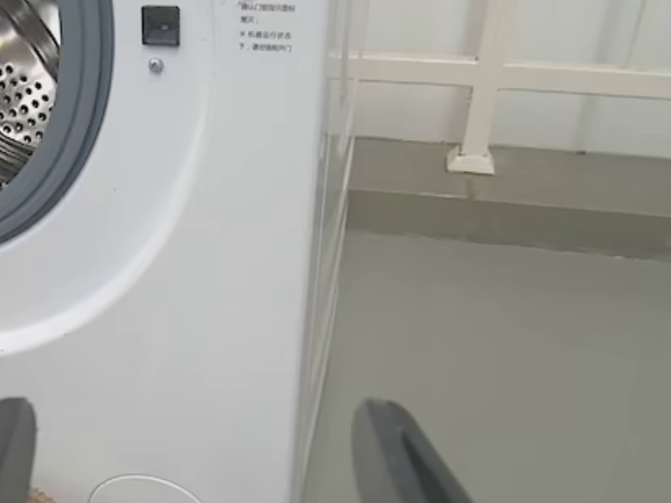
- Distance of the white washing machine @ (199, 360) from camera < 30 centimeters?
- no
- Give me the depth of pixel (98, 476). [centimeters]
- Roughly 57.5 centimeters.
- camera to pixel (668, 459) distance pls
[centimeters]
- It's roughly 85.2 centimeters from the lens.
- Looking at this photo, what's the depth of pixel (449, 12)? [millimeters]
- 1253 millimeters.
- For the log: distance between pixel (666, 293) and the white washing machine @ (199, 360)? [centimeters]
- Around 82.1 centimeters.
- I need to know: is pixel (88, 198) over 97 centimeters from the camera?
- no
